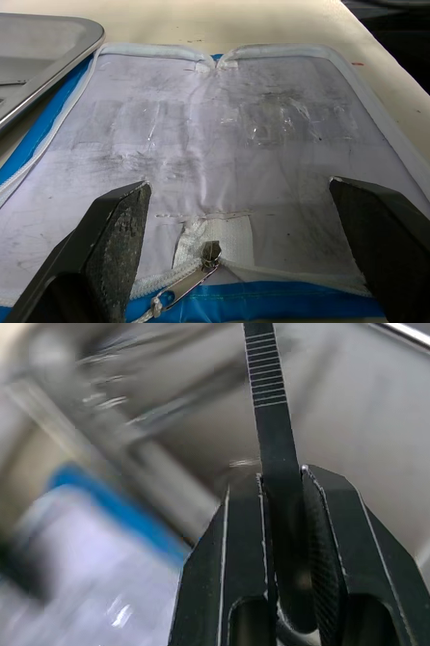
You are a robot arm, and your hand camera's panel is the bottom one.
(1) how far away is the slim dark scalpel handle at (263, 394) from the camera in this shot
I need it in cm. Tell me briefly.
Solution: I'd estimate 9.8 cm.
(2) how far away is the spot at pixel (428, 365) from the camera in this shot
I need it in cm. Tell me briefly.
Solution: I'd estimate 20.2 cm.
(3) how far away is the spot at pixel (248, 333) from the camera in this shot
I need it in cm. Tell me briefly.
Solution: I'd estimate 10.5 cm.
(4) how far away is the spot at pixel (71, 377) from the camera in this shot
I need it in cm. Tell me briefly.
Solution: I'd estimate 24.8 cm.
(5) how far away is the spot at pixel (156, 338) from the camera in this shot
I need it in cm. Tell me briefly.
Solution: I'd estimate 25.7 cm.
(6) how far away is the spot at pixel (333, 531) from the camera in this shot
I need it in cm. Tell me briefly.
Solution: I'd estimate 6.6 cm.
